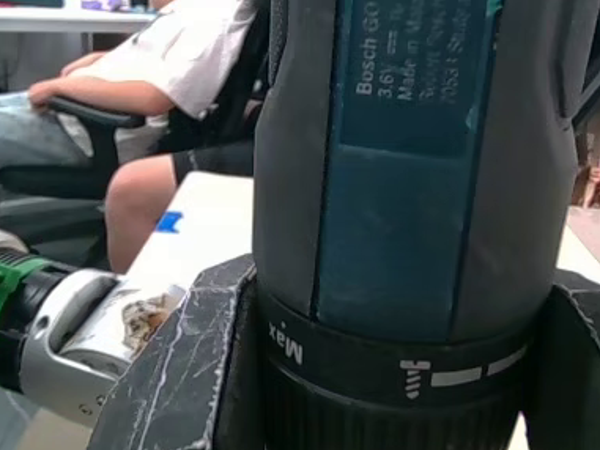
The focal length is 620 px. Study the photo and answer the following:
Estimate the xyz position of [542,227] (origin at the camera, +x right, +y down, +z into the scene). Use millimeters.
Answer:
(27, 0, 66)

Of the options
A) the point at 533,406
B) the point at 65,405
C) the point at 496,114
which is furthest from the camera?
the point at 65,405

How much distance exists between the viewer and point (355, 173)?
0.205ft

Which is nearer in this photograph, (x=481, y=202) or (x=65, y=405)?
(x=481, y=202)

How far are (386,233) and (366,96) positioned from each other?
14 mm

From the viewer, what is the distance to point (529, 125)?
0.061 metres

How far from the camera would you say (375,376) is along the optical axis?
0.069 meters

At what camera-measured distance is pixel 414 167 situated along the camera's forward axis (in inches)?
2.39

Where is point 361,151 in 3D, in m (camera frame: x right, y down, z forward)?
(0.006, -0.007, 0.062)

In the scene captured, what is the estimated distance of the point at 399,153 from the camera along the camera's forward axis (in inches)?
2.39

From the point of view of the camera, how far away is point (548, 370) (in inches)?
3.00

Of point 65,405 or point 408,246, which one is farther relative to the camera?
point 65,405

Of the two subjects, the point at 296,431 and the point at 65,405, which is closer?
the point at 296,431

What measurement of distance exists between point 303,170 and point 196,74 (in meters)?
1.475

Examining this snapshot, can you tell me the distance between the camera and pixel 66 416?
0.264 meters

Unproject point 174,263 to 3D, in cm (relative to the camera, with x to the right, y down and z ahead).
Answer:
(-9.9, 3.0, 49.9)

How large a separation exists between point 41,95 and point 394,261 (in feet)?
4.897

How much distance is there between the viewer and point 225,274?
8.0 cm

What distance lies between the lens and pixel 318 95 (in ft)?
0.204

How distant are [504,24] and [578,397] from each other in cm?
4.2

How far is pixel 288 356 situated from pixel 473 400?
0.073ft

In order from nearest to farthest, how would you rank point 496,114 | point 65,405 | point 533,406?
point 496,114 < point 533,406 < point 65,405

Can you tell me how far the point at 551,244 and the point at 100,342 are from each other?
0.212 metres
